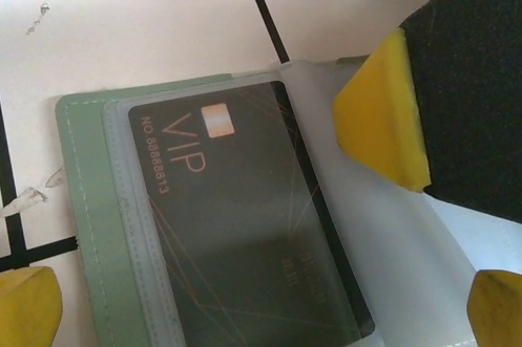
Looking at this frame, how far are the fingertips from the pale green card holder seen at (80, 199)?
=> Around 61 mm
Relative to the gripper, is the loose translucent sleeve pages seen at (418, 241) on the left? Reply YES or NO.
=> NO
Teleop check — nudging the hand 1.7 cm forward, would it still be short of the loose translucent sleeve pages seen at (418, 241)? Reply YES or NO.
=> YES
